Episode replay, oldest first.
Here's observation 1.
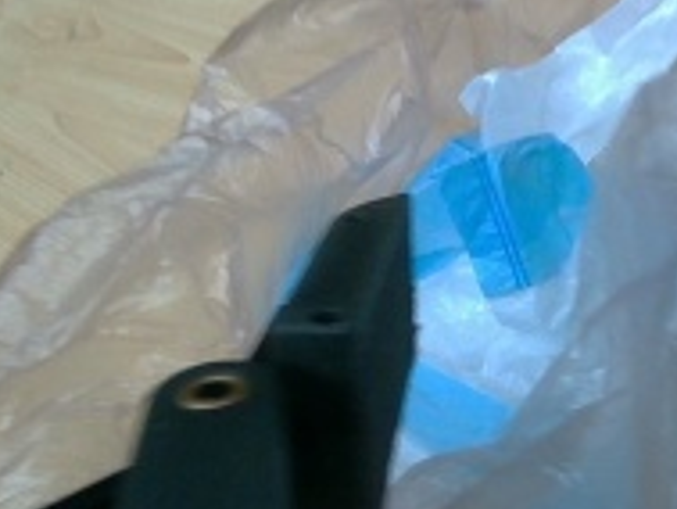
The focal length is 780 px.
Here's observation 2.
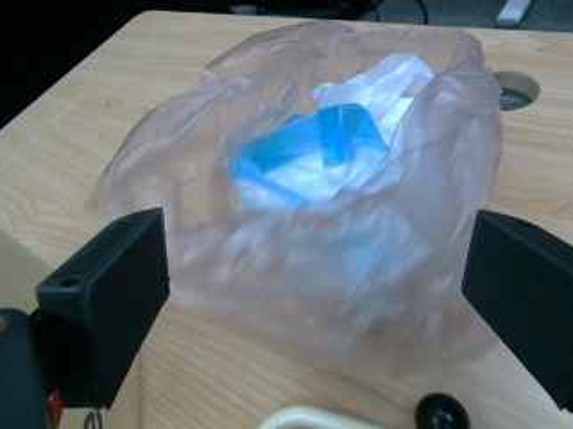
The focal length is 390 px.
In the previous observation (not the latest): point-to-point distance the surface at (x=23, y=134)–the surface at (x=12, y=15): 10.6 centimeters
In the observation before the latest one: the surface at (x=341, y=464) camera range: 8.0 centimeters
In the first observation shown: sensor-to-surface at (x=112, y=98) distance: 40.2 centimeters
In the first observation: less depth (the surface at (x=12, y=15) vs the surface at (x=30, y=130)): the surface at (x=30, y=130)
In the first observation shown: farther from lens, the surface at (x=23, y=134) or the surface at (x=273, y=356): the surface at (x=23, y=134)
